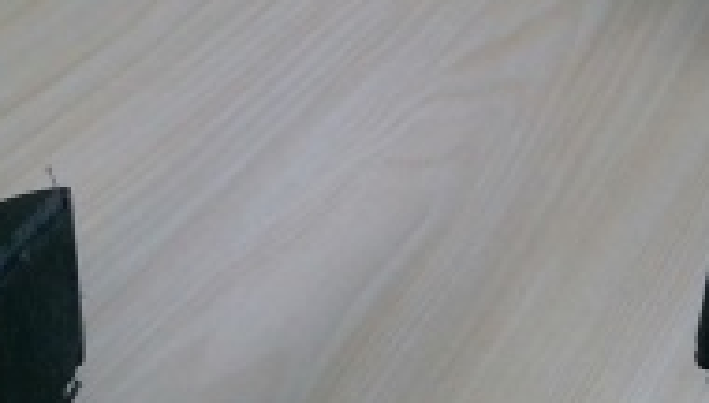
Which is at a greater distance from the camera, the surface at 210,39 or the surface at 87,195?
The surface at 210,39.
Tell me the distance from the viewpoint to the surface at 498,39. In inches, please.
12.9 inches.
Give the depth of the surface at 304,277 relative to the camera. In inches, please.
10.4 inches.
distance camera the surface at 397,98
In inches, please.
12.0 inches.
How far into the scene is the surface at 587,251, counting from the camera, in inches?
11.0 inches.
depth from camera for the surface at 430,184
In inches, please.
11.3 inches.
